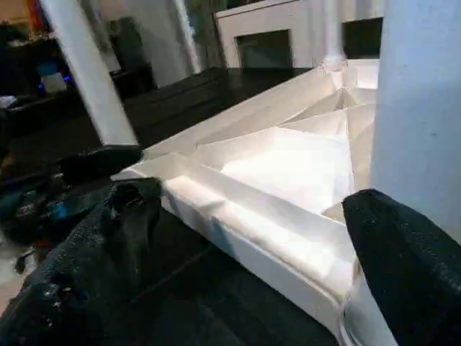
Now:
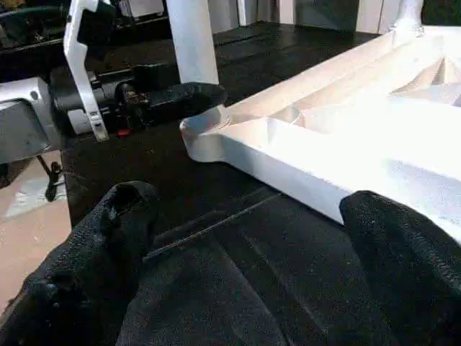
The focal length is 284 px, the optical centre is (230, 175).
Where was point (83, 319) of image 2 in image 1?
on the gripper
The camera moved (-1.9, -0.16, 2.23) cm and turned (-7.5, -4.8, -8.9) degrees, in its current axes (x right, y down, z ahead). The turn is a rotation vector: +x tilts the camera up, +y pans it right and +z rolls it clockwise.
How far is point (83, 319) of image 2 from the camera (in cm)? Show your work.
In image 1: it moves with the camera, so can't triangulate
Estimated depth: about 5.8 cm
